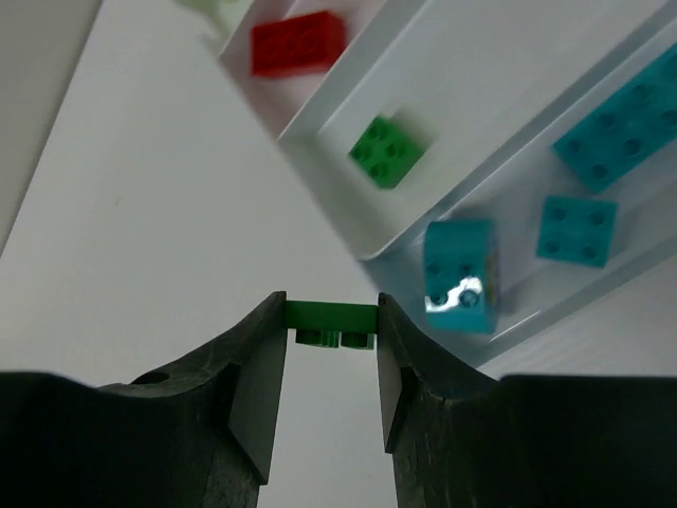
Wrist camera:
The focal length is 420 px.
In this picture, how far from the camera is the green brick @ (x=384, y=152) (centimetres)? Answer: 24.2
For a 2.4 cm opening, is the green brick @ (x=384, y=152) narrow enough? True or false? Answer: false
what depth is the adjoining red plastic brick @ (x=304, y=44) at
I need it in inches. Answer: 10.4
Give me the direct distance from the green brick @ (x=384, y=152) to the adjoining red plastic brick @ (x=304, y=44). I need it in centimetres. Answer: 9.3
